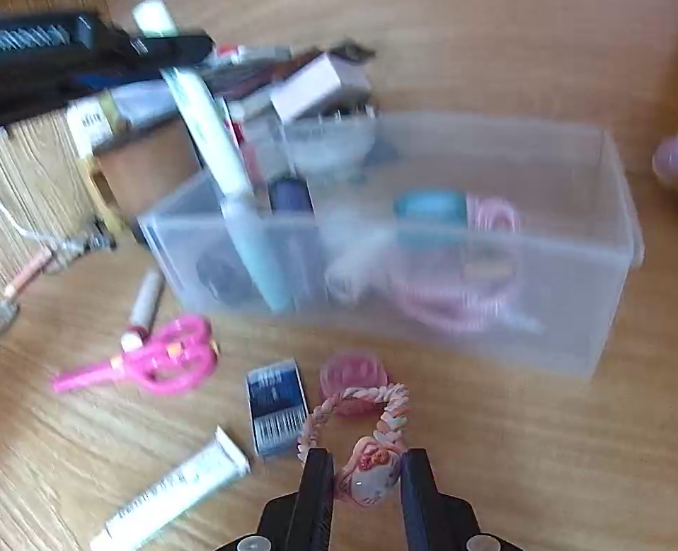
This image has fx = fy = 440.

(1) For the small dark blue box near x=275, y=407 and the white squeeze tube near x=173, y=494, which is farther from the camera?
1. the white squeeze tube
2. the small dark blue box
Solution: 2
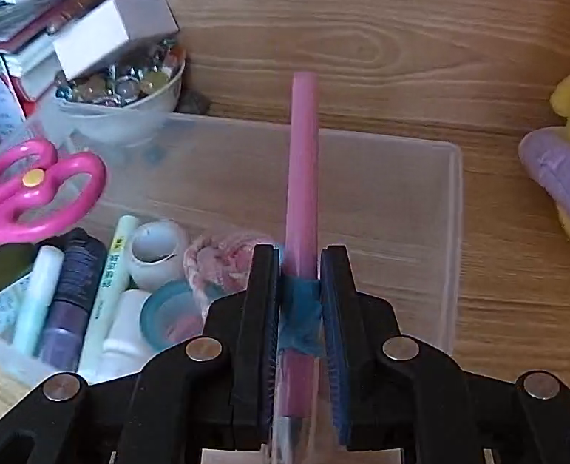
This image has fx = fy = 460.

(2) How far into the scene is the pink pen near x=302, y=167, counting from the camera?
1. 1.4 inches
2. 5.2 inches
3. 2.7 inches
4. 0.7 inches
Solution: 2
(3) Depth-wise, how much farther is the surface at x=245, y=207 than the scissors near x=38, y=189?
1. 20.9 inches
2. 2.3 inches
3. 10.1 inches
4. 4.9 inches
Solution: 4
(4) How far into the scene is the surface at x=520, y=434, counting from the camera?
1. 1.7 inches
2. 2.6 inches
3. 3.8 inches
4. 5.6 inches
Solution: 2
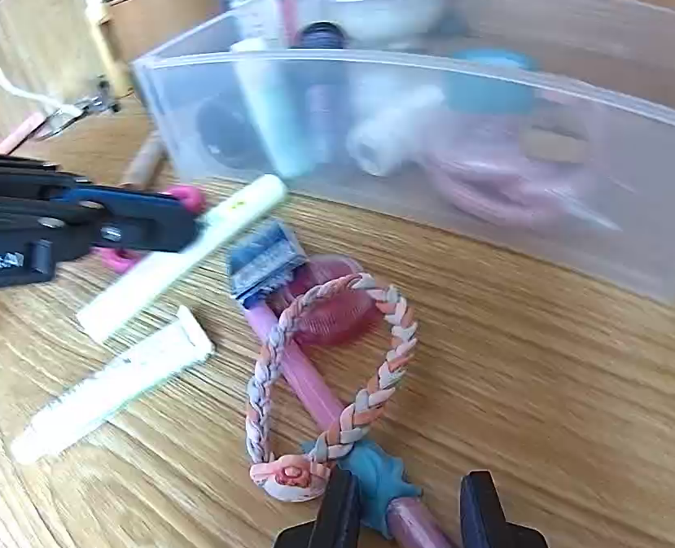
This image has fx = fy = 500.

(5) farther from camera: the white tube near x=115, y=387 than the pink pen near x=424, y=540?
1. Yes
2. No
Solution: 1
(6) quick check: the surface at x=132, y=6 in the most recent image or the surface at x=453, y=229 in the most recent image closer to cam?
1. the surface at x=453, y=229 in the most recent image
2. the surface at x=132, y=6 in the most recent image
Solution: 1
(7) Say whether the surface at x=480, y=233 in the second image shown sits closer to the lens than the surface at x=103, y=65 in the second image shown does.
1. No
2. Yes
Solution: 2
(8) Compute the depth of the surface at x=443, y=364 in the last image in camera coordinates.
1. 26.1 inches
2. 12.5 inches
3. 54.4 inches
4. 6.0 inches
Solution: 4
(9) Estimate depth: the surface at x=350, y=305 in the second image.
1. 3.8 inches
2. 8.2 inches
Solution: 1
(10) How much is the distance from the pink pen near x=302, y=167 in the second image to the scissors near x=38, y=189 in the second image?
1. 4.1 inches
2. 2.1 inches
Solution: 1
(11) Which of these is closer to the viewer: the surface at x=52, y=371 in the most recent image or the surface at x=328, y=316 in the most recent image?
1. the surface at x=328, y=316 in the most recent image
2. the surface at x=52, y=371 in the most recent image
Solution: 1
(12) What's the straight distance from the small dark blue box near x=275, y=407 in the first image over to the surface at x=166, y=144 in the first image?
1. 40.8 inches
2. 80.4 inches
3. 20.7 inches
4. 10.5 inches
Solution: 4
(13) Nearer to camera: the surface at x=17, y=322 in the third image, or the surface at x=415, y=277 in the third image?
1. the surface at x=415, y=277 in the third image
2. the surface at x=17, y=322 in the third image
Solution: 1
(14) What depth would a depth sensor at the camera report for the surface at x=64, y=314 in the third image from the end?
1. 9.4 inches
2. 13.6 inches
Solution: 2
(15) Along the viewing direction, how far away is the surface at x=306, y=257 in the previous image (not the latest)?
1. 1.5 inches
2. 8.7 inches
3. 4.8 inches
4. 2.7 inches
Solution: 3
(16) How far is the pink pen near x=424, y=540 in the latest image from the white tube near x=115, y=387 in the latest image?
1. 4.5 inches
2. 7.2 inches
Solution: 1
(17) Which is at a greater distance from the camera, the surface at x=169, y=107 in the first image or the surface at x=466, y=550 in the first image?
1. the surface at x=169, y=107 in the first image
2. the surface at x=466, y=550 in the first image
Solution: 1
